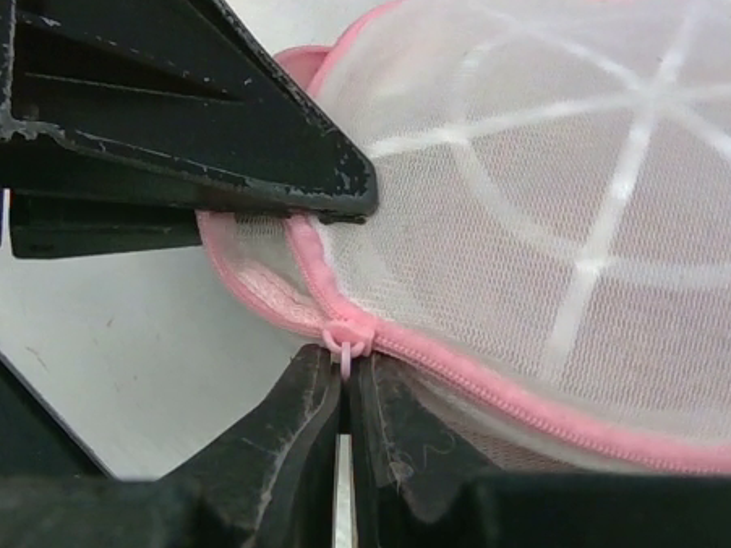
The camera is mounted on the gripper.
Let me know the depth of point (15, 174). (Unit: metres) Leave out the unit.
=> 0.127
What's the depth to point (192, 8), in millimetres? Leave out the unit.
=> 150
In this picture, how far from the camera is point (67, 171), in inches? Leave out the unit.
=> 5.1
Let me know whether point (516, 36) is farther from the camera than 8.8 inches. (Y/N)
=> N.
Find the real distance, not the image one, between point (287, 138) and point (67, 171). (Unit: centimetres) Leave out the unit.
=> 4.6
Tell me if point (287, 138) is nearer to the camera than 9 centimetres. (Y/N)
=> N.
